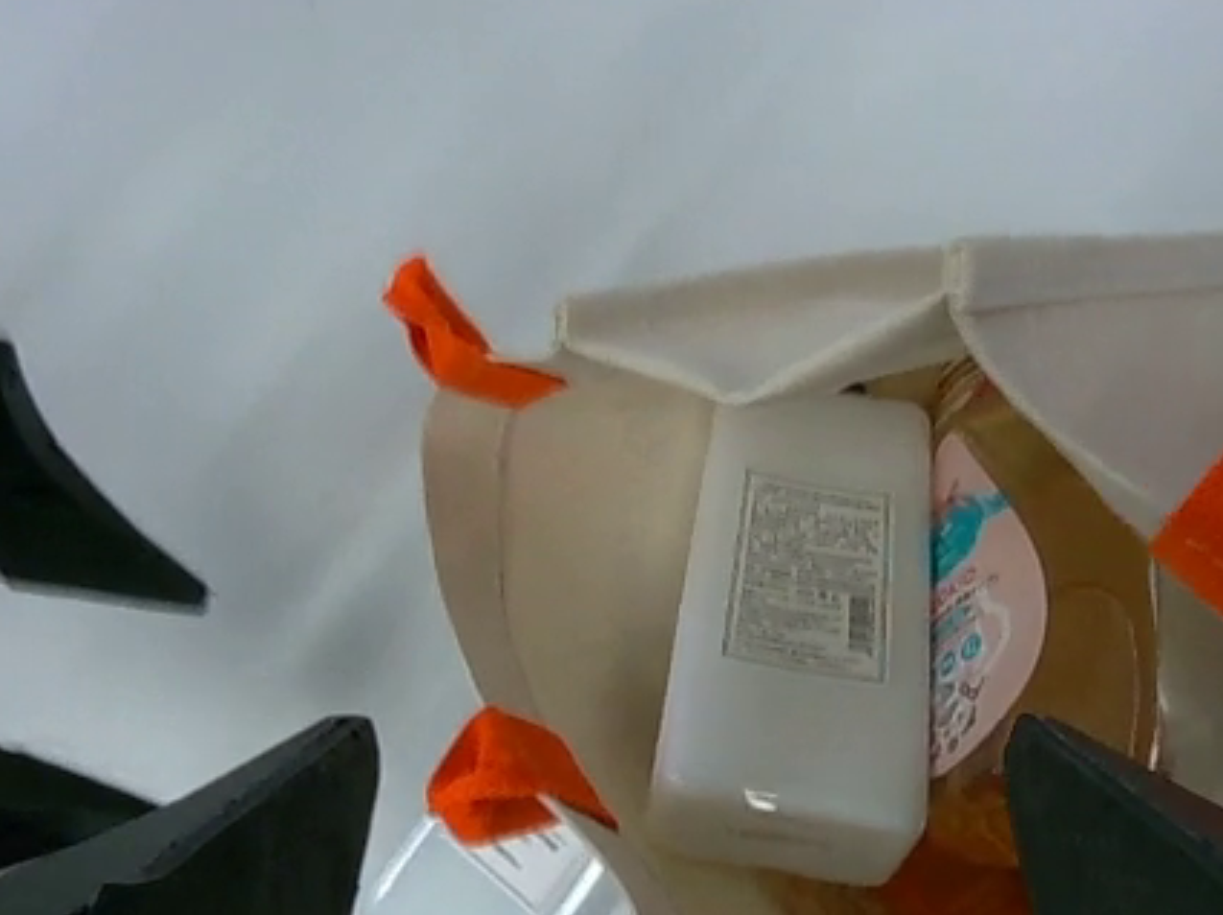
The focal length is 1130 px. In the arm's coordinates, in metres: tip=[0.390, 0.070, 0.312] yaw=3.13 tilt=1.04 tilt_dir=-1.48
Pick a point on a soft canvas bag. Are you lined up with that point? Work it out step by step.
Soft canvas bag: at (530, 507)
Going straight down, the gripper lands at: (787, 760)
Error right in the picture ≈ -0.079 m
Error up in the picture ≈ 0.077 m
Picture right, in the arm's axes = (cos(yaw), sin(yaw)) = (cos(3.13), sin(3.13)) = (-1.000, 0.012)
Picture up, in the arm's axes = (-sin(yaw), cos(yaw)) = (-0.012, -1.000)
Move = error right × picture right + error up × picture up = -0.079 × (-1.000, 0.012) + 0.077 × (-0.012, -1.000) = (0.078, -0.078) m
Goal = tip + move = (0.390, 0.070) + (0.078, -0.078) = (0.468, -0.008) m
Length of the move = √(0.078² + (-0.078)²) = 0.110 m
Lined up (within 0.02 m)? 0.110 ≥ 0.02, so no
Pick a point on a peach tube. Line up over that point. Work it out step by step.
Peach tube: at (991, 614)
Going straight down, the gripper lands at: (787, 760)
Error right in the picture ≈ 0.055 m
Error up in the picture ≈ 0.040 m
Picture right, in the arm's axes = (cos(yaw), sin(yaw)) = (cos(3.13), sin(3.13)) = (-1.000, 0.012)
Picture up, in the arm's axes = (-sin(yaw), cos(yaw)) = (-0.012, -1.000)
Move = error right × picture right + error up × picture up = 0.055 × (-1.000, 0.012) + 0.040 × (-0.012, -1.000) = (-0.055, -0.039) m
Goal = tip + move = (0.390, 0.070) + (-0.055, -0.039) = (0.335, 0.031) m
Length of the move = √((-0.055)² + (-0.039)²) = 0.067 m
Lined up already (within 0.02 m)? 0.067 ≥ 0.02, so no
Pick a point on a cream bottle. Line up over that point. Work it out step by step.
Cream bottle: at (775, 640)
Going straight down, the gripper lands at: (787, 760)
Error right in the picture ≈ -0.003 m
Error up in the picture ≈ 0.033 m
Picture right, in the arm's axes = (cos(yaw), sin(yaw)) = (cos(3.13), sin(3.13)) = (-1.000, 0.012)
Picture up, in the arm's axes = (-sin(yaw), cos(yaw)) = (-0.012, -1.000)
Move = error right × picture right + error up × picture up = -0.003 × (-1.000, 0.012) + 0.033 × (-0.012, -1.000) = (0.003, -0.033) m
Goal = tip + move = (0.390, 0.070) + (0.003, -0.033) = (0.393, 0.037) m
Length of the move = √(0.003² + (-0.033)²) = 0.033 m
Lined up already (within 0.02 m)? 0.033 ≥ 0.02, so no
